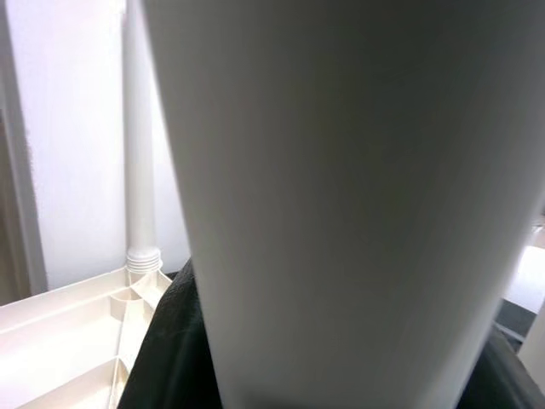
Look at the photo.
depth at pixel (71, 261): 0.46m
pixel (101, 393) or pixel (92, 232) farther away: pixel (92, 232)
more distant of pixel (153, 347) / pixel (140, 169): pixel (140, 169)
